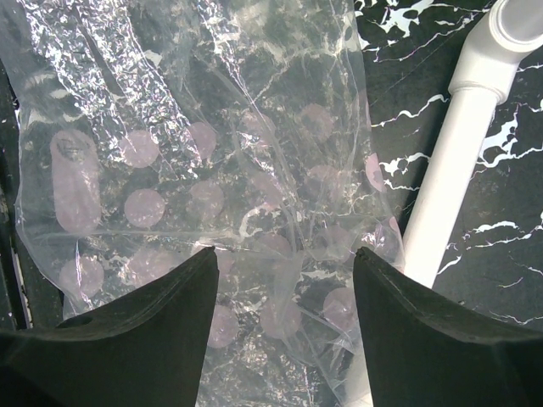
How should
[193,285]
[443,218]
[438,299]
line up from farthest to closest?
[443,218]
[193,285]
[438,299]

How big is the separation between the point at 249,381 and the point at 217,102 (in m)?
0.19

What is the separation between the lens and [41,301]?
268 millimetres

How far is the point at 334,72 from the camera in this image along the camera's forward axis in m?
0.24

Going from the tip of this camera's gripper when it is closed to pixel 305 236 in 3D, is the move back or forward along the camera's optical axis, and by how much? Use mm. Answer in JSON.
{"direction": "forward", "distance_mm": 94}

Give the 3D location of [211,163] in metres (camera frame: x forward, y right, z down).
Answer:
(0.252, -0.040, -0.027)

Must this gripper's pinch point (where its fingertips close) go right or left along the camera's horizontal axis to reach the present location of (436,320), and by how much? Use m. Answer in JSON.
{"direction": "right", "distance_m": 0.029}

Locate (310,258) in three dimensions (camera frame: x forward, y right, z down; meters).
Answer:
(0.243, 0.026, 0.036)

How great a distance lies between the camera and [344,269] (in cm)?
24.0

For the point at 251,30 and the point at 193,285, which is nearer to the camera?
the point at 193,285

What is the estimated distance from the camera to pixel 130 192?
0.26 meters

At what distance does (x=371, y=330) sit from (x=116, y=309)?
0.245ft

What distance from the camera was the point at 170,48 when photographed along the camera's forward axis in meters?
0.26

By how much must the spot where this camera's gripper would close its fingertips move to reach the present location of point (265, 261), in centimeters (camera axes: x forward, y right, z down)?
(9.6, -0.9, 1.8)

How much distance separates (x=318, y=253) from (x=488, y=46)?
0.510ft

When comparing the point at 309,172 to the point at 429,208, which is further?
the point at 309,172

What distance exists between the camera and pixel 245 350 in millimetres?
242

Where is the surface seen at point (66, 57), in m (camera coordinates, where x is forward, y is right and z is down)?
(0.266, -0.145, -0.104)

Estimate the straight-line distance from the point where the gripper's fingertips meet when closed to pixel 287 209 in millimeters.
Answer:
98

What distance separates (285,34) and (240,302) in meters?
0.18

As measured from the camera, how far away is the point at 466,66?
0.691 feet

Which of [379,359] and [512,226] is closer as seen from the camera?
[379,359]

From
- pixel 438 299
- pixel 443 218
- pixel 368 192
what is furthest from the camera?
pixel 368 192

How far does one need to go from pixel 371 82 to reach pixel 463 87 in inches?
2.26

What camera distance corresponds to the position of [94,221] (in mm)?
259

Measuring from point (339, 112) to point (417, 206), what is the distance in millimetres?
80

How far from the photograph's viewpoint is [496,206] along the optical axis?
0.23m
